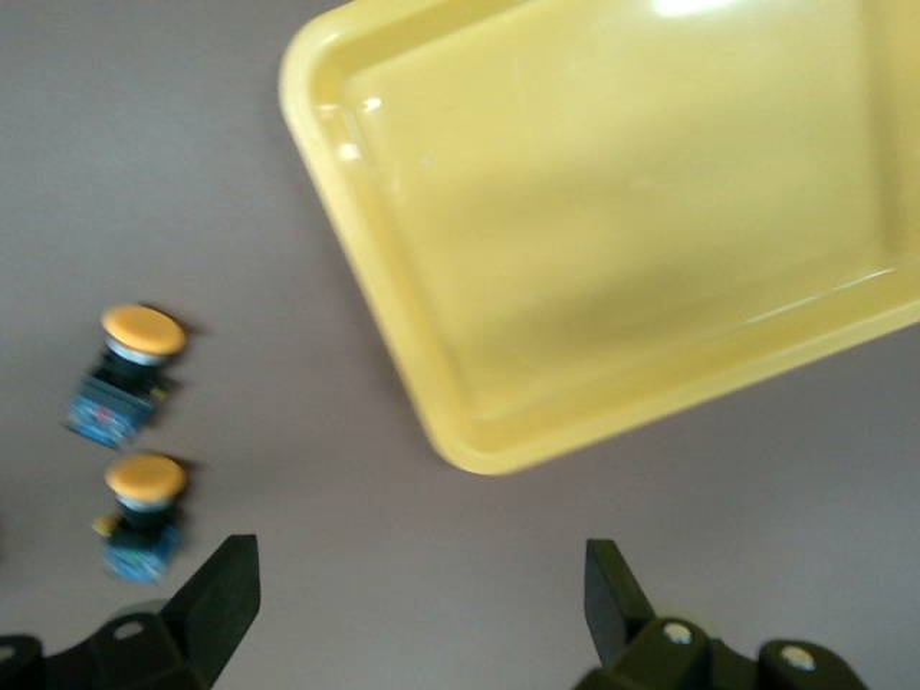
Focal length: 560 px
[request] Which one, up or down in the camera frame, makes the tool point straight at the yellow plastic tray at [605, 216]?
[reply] up
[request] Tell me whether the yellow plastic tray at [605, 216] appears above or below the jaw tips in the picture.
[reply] above
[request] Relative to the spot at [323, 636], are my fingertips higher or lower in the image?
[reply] higher
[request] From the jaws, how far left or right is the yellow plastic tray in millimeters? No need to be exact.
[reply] right 95 millimeters
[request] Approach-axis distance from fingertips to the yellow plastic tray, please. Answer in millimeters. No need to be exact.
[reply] 172 millimeters
